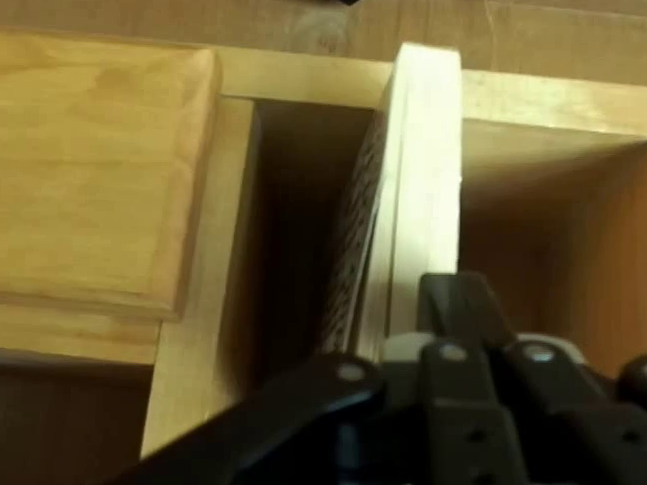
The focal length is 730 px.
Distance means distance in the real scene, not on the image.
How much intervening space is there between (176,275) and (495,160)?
0.401 ft

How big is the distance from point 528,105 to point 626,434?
6.12 inches

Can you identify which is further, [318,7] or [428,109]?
[318,7]

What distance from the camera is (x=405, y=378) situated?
0.129m

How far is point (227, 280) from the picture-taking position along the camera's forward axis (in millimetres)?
220

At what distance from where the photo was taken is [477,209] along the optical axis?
0.309 meters

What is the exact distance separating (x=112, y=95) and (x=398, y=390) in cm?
13.5

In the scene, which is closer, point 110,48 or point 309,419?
point 309,419

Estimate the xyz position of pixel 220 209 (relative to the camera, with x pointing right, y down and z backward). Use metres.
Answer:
(-0.032, -0.010, -0.224)

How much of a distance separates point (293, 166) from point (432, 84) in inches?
3.67

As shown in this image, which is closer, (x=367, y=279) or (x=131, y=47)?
(x=367, y=279)

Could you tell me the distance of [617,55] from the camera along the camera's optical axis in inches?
15.69

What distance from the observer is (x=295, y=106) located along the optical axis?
0.239m

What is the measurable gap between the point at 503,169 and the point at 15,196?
0.164m

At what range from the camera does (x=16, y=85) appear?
214mm

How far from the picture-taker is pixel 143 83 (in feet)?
0.706

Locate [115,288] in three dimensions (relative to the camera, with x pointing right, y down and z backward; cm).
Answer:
(-5.6, 1.2, -19.8)

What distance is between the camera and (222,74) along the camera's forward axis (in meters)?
0.233

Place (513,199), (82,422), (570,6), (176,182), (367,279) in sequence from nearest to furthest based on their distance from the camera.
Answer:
1. (367,279)
2. (176,182)
3. (513,199)
4. (82,422)
5. (570,6)

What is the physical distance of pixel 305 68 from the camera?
23.8 cm

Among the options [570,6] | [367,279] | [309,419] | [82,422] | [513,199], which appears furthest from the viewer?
[570,6]

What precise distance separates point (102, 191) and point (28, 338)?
0.160ft

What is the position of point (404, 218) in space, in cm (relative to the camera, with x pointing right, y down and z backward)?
(2.0, -0.6, -18.3)
